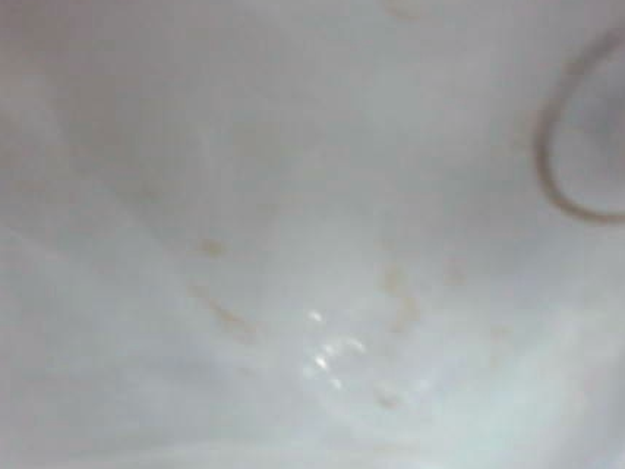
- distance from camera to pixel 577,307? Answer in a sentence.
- In this image, the depth of pixel 577,307 is roughly 4.4 inches.
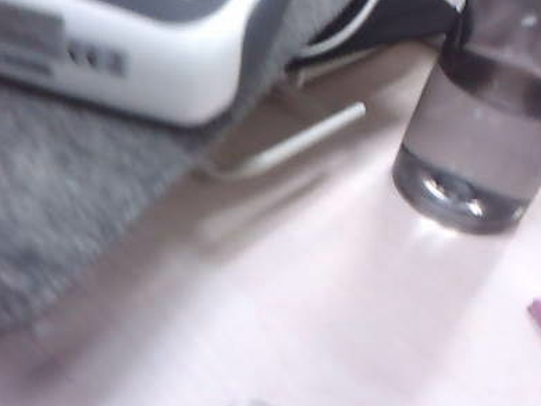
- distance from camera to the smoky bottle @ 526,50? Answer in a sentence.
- In this image, the depth of the smoky bottle @ 526,50 is roughly 9.9 inches.
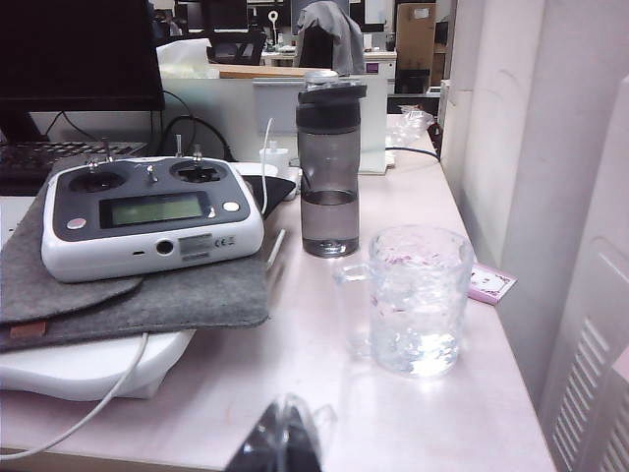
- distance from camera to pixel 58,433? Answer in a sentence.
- In this image, the depth of pixel 58,433 is roughly 12.2 inches.
